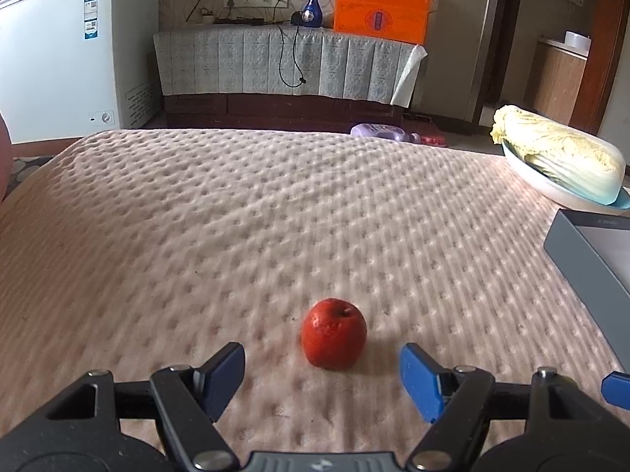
larger camera distance the red apple or the bedspread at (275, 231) - the bedspread
the red apple width, estimated - 0.03 metres
distance the bedspread to the red apple at (334, 333) - 0.13 metres
